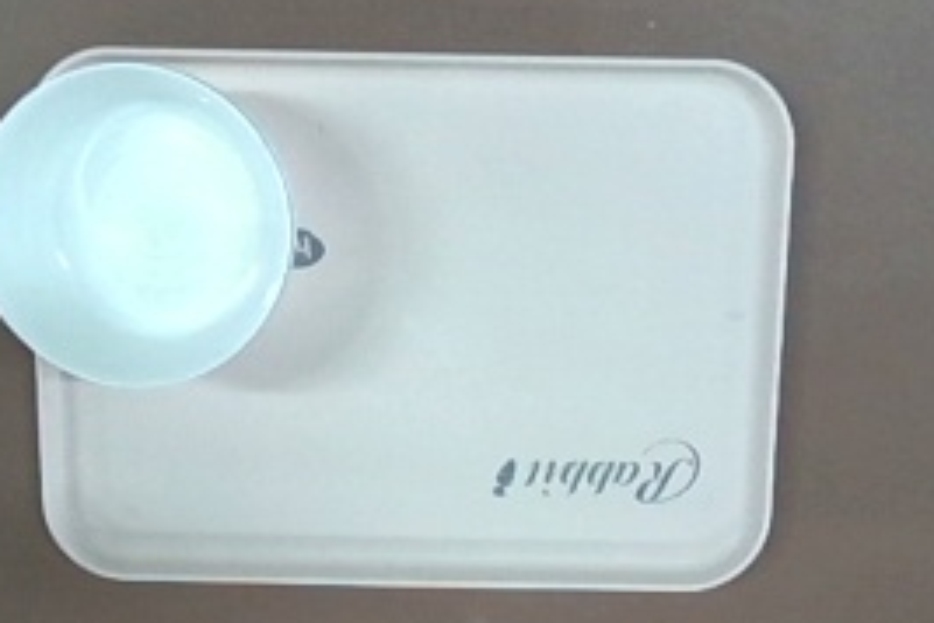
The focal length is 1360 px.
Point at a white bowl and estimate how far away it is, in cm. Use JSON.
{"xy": [127, 194], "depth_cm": 53.6}
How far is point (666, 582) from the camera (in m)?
0.583
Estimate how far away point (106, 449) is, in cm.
57.4
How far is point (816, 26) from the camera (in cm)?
53.9
